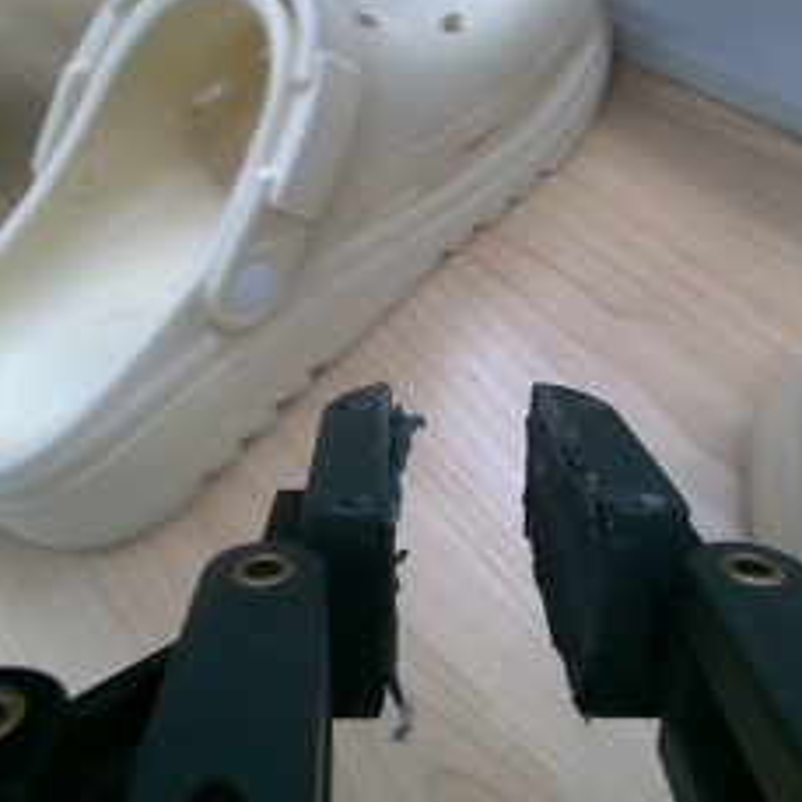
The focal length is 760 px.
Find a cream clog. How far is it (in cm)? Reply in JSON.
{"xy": [295, 131], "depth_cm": 17.5}
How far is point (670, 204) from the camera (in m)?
0.249
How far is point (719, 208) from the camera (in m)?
0.245
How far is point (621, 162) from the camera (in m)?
0.262
